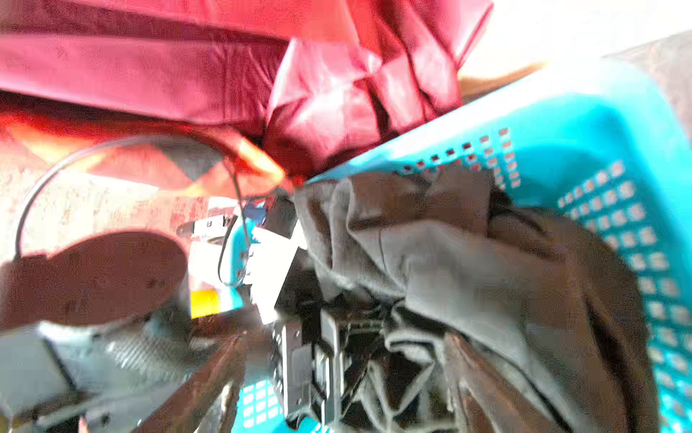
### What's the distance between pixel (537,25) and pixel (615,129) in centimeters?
Approximately 10.5 centimeters.

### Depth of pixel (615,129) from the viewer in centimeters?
I'd say 11.7 centimeters.

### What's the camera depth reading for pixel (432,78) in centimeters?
I'd say 19.8 centimeters.

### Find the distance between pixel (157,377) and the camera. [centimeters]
I'd estimate 13.8 centimeters.

